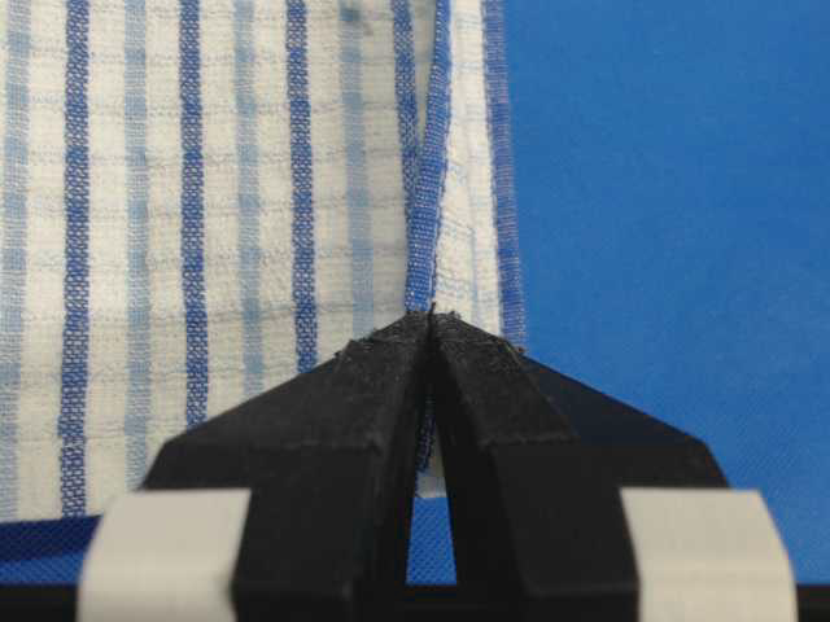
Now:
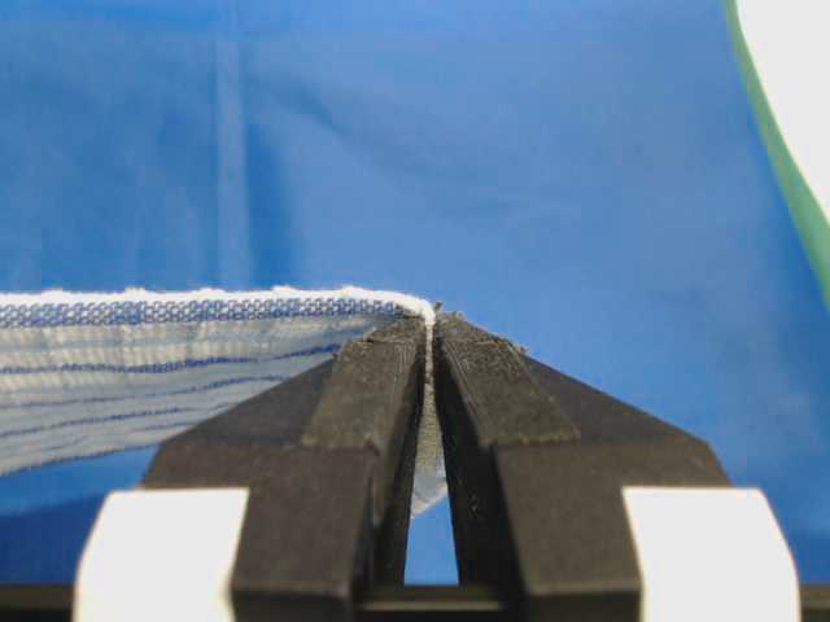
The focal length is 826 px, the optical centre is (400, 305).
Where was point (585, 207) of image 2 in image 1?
out of view
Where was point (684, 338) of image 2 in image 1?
out of view
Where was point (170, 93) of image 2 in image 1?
out of view
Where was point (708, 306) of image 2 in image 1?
out of view
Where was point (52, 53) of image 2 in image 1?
out of view
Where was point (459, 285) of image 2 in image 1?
out of view
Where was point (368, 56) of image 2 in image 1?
out of view
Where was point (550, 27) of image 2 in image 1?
out of view
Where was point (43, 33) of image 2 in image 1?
out of view
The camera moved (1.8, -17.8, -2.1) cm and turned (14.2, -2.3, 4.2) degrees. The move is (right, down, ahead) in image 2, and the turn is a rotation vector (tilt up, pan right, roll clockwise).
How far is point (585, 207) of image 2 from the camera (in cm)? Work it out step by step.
Same point in image 1: out of view, so can't triangulate
Depth by eye ≈ 36.1 cm
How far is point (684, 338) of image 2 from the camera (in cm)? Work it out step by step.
Same point in image 1: out of view, so can't triangulate
Depth by eye ≈ 34.4 cm
